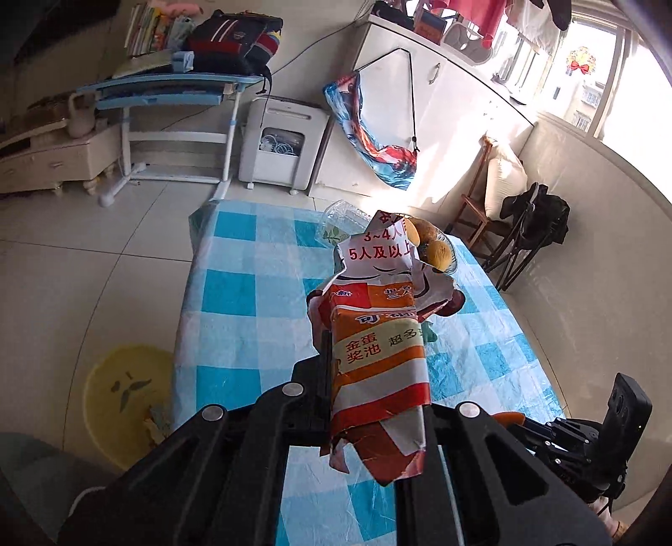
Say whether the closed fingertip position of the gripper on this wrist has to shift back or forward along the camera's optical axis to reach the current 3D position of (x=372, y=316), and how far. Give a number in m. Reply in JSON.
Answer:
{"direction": "back", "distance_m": 0.043}

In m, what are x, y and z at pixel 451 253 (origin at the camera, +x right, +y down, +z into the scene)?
(0.199, -0.034, 0.409)

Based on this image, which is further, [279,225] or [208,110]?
[208,110]

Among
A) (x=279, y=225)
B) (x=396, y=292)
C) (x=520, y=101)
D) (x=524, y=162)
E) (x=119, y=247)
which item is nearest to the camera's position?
(x=396, y=292)

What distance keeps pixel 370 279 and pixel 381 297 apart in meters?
0.010

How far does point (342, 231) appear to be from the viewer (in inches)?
12.57

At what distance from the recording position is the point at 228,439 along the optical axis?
0.061 m

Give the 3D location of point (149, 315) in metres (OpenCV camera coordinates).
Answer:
(-0.533, 0.124, 0.602)

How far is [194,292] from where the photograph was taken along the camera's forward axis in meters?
0.235

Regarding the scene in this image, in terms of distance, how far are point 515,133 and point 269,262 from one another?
168.1 centimetres

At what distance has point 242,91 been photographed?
822mm

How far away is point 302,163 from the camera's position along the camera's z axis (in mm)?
1171

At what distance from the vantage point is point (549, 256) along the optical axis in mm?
1107

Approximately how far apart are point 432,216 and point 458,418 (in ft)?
5.398

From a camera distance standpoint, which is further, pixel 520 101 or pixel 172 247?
pixel 520 101

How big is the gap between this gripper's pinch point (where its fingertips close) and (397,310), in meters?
0.053

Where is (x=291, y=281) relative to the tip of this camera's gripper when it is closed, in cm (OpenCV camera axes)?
(-4.8, -2.5, 16.3)

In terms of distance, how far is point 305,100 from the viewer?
3.718 ft

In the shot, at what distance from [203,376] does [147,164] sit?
1.564 metres

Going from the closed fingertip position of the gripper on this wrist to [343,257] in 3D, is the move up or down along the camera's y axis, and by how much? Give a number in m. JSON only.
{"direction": "up", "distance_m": 0.041}

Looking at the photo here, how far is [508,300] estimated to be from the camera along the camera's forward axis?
4.265 ft

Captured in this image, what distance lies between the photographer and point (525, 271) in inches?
49.72

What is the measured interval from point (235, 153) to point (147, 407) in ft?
3.845

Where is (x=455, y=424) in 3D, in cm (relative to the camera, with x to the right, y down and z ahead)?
(3.8, 4.8, 6.5)

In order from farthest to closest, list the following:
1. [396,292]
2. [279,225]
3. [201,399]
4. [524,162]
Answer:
1. [524,162]
2. [279,225]
3. [201,399]
4. [396,292]

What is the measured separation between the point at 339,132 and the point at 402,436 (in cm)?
123.5

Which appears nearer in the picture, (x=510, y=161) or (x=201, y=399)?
(x=201, y=399)
